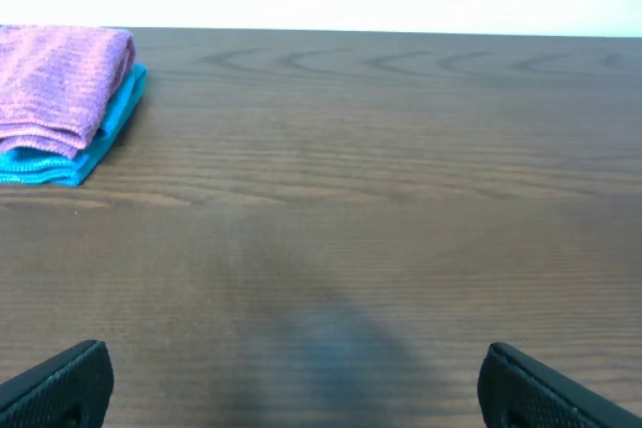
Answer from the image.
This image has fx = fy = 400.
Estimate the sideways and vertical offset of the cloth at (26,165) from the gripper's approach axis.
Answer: 0.207 m to the left, 0.025 m down.
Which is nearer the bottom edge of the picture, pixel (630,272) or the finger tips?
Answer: The finger tips.
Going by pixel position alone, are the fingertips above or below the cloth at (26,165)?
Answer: Below.
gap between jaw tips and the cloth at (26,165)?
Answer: Roughly 0.308 m.
